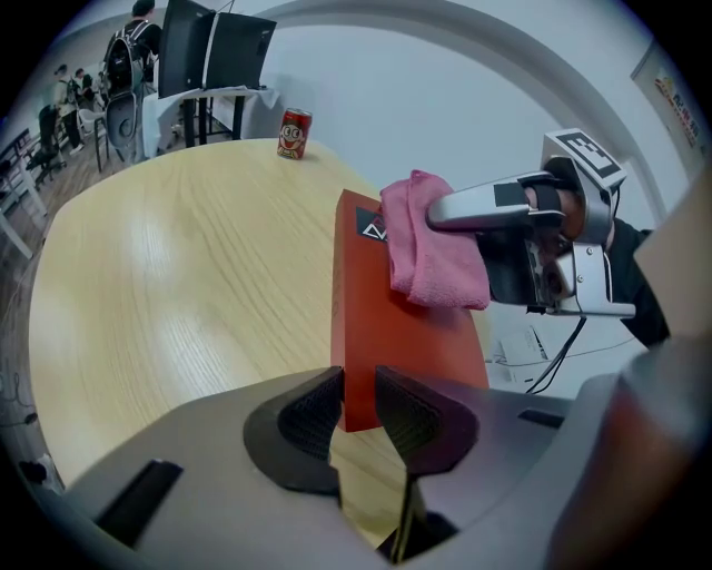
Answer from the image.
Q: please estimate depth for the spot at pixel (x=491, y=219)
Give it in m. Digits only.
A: 0.097
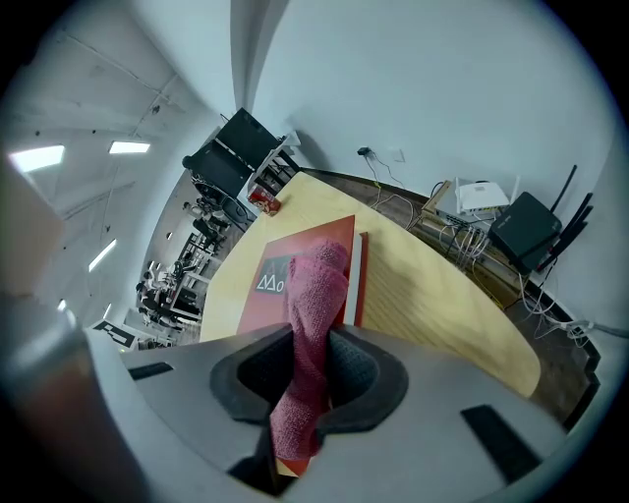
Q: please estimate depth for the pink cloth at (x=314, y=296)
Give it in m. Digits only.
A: 0.091
